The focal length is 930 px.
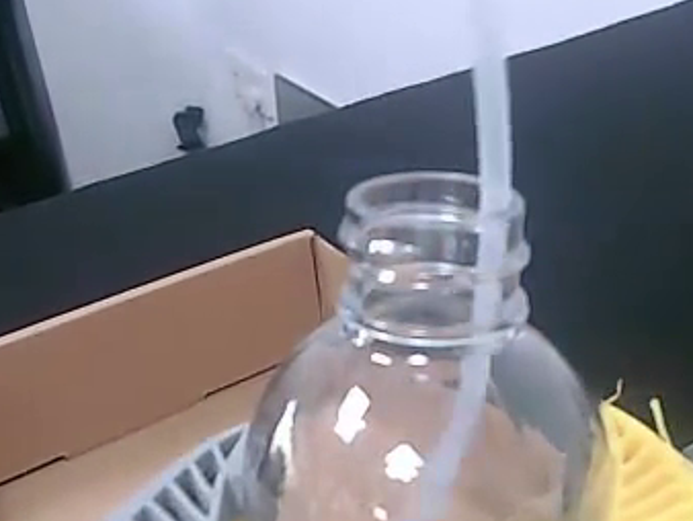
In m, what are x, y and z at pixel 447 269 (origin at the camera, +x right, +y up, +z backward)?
(0.011, -0.001, -0.097)

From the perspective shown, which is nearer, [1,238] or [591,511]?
[591,511]

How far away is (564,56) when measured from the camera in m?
0.66

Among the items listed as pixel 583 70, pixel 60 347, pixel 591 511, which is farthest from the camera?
pixel 583 70

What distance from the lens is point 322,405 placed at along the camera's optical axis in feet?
0.34

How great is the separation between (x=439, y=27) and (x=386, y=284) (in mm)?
1076

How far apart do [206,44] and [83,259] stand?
132.2 centimetres

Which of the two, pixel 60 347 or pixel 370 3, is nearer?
pixel 60 347

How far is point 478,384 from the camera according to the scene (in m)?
0.10

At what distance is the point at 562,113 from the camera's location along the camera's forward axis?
0.58 m

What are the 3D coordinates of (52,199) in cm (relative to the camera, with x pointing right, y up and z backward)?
(-15.5, 3.2, -50.5)

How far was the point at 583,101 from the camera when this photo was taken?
1.939ft

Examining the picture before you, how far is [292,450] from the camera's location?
10.3 centimetres

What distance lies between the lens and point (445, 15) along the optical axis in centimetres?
111.2

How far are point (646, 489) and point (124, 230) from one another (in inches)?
15.76

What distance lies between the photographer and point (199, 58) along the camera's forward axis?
1.79 metres

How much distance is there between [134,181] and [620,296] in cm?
27.1
